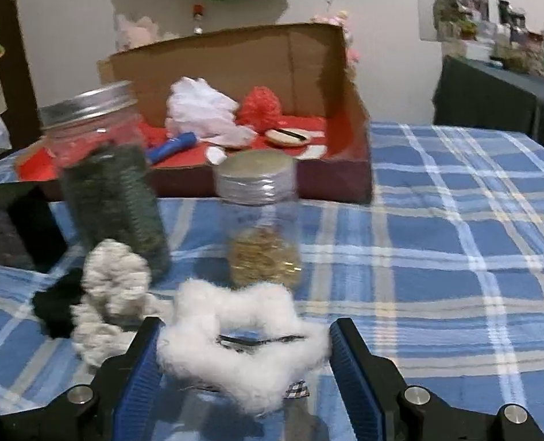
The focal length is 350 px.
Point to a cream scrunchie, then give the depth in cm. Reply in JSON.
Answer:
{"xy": [113, 287], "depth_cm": 16.4}

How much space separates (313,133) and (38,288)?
36.2 centimetres

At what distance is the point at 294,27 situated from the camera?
1.442 ft

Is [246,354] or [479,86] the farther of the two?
[479,86]

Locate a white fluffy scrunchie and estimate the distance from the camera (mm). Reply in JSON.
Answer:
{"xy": [242, 357], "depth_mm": 104}

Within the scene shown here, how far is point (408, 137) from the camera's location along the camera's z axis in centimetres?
42.1

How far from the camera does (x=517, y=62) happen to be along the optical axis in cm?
87.4

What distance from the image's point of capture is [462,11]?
3.333ft

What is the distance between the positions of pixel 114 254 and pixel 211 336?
8.3 cm

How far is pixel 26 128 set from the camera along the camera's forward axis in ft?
4.564

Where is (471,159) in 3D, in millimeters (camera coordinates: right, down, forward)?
(226, -70, 352)

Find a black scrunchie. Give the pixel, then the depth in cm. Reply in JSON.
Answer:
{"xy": [56, 304], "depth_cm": 17.4}

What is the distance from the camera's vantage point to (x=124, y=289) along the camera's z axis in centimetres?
16.3

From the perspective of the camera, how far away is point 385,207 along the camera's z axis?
277mm

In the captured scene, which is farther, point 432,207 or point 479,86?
point 479,86

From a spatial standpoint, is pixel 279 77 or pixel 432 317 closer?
pixel 432 317

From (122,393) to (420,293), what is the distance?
17.1 cm

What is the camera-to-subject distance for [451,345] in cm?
15.7

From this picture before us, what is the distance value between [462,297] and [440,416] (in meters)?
0.139

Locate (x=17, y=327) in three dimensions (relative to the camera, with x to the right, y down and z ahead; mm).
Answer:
(-170, 71, 185)
